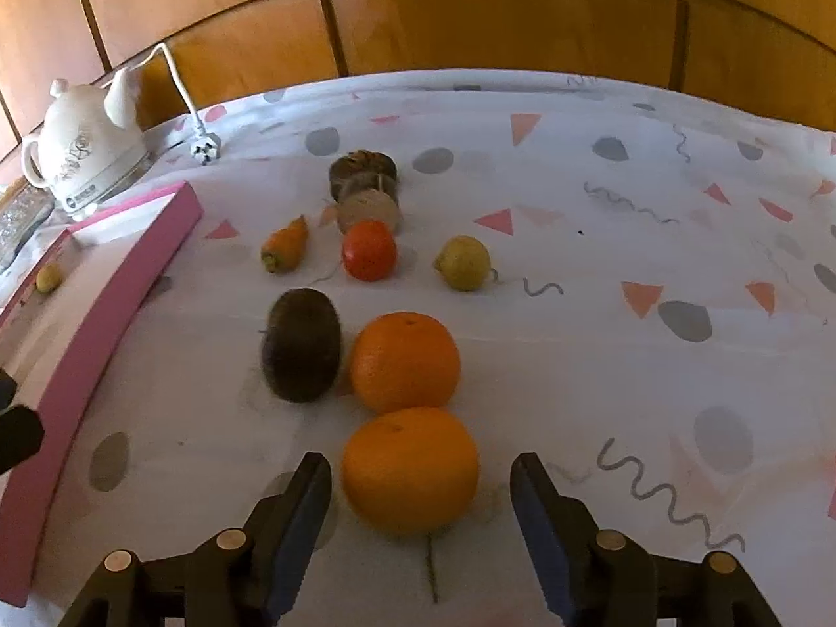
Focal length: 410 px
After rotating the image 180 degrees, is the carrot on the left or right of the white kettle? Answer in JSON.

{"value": "left"}

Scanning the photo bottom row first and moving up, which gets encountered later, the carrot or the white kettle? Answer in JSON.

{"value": "the white kettle"}

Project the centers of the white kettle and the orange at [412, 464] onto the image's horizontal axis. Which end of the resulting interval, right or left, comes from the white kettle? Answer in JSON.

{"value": "left"}

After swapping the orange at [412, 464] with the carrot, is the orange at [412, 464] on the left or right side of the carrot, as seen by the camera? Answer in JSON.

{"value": "left"}

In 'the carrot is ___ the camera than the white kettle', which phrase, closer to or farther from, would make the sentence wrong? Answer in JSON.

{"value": "farther from"}

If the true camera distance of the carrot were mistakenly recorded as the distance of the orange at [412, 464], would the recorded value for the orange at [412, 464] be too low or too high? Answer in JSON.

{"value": "too high"}

